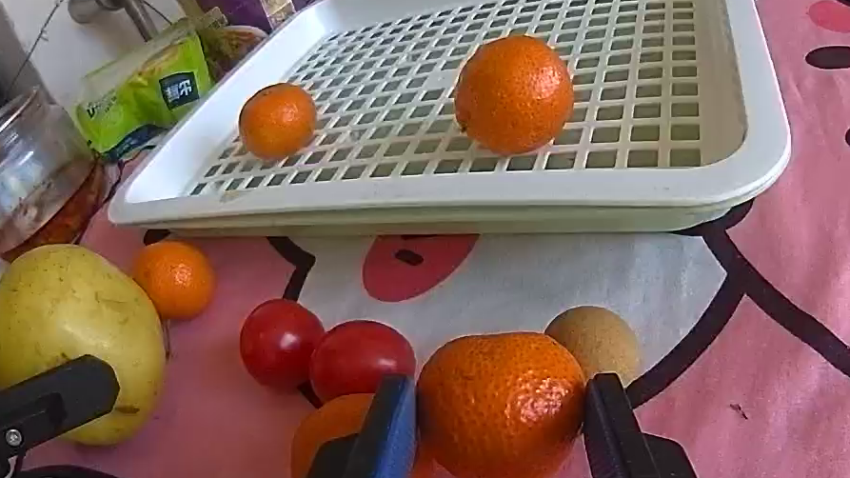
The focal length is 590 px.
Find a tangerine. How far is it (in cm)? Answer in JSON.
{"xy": [516, 86], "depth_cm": 20.3}
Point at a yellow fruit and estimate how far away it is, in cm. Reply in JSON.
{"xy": [595, 335], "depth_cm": 14.8}
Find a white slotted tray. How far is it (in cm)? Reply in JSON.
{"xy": [675, 133], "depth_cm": 21.4}
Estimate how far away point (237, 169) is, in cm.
29.5
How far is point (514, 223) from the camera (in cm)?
20.4
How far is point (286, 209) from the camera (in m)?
0.202
